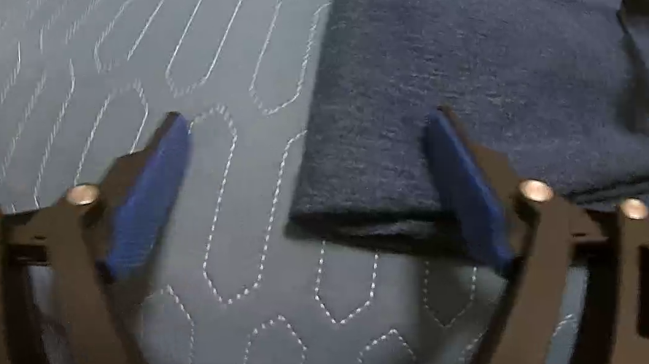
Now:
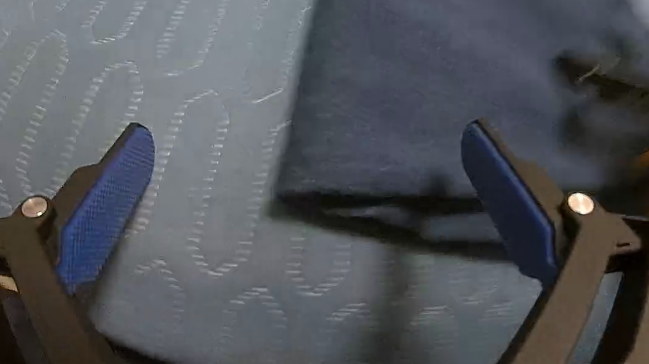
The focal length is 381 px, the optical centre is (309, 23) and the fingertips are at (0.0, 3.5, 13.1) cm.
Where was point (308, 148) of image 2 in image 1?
[320, 163]
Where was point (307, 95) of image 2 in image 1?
[322, 100]
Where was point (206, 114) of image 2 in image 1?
[214, 131]
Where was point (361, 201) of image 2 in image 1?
[385, 214]
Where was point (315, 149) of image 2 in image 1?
[327, 163]
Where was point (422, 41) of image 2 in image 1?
[450, 22]
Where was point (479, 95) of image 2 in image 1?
[523, 73]
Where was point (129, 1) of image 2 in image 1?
[134, 24]
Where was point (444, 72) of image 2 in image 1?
[477, 53]
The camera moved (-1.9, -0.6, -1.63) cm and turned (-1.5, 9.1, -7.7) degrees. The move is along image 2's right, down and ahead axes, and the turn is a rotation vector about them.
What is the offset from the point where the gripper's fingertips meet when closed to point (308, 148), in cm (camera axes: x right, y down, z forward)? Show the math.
In image 1: (320, 163)
Lens distortion: small
Without the rotation = (320, 163) rotated by (1.5, -9.1, 7.7) degrees = (241, 150)
Disparity in x = 241 - 308 = -67 px
Pixels from centre = 241 - 309 = -68 px
Depth = (focal length * move right - pixels from centre * move ahead) / disparity = (381 * (-1.9) - (-68) * (-1.63)) / (-67) = (-723.9 - 110.84) / (-67) = -834.74 / (-67) = 12.5 cm
Right of the camera ~ -0.1 cm
Down from the camera ~ 4.3 cm
Offset = (right, down, depth) - fingertips = (-0.1, 4.3, 12.5) - (0.0, 3.5, 13.1) = (-0.1, 0.8, -0.6) cm
Would closing now pinch that exact spot? yes
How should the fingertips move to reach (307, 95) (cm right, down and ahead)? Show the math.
In image 1: (322, 100)
Lens distortion: small
Without the rotation = (322, 100) rotated by (1.5, -9.1, 7.7) degrees = (252, 87)
Disparity in x = 252 - 307 = -55 px
Pixels from centre = 252 - 309 = -57 px
Depth = (focal length * move right - pixels from centre * move ahead) / disparity = (381 * (-1.9) - (-57) * (-1.63)) / (-55) = (-723.9 - 92.91) / (-55) = -816.81 / (-55) = 14.9 cm
Right of the camera = (x - centre x) * depth / focal length = (307 - 309) * 14.9 / 381 = -0.1 cm
Down from the camera = (y - centre y) * depth / focal length = (95 - 23) * 14.9 / 381 = 2.8 cm
Offset = (right, down, depth) - fingertips = (-0.1, 2.8, 14.9) - (0.0, 3.5, 13.1) = (-0.1, -0.7, 1.8) cm
Would closing now pinch that exact spot? no
